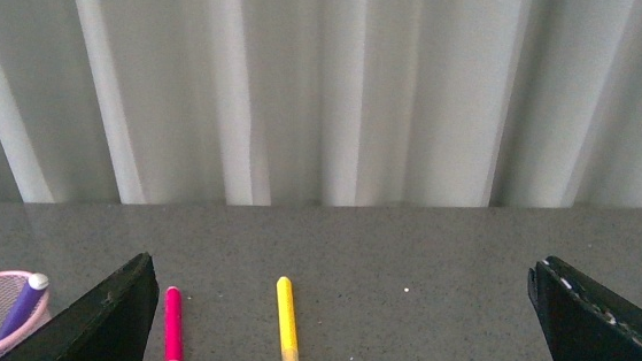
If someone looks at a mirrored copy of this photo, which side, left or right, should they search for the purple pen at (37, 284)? Right.
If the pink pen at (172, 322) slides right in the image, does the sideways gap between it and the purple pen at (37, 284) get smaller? No.
